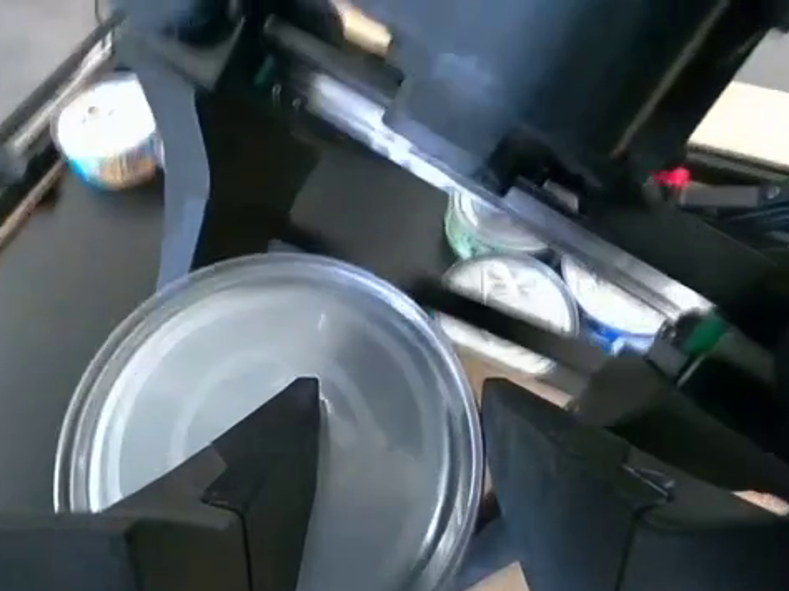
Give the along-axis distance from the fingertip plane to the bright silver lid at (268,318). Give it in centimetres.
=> 1.7 cm
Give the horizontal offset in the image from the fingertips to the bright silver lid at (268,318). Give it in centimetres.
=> left by 2.9 cm
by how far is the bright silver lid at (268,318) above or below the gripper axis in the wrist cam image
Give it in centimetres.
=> up by 1.1 cm
